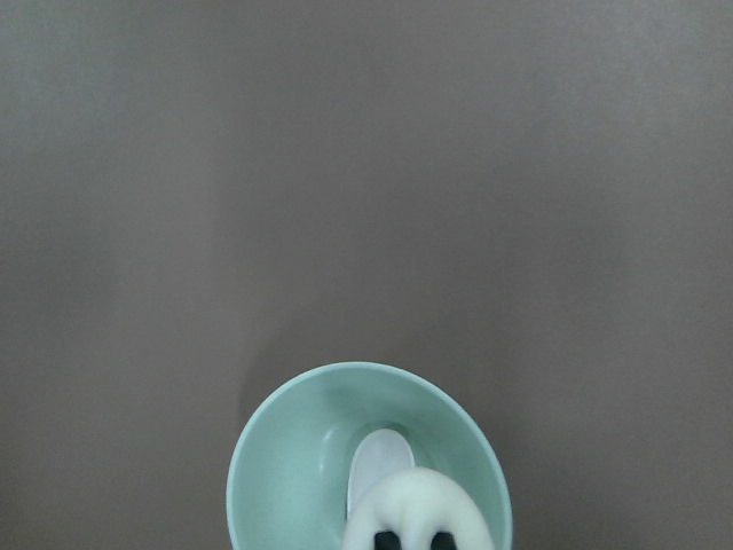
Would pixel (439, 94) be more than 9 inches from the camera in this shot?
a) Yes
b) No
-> a)
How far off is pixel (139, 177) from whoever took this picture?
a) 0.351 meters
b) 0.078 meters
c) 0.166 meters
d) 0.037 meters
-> a)
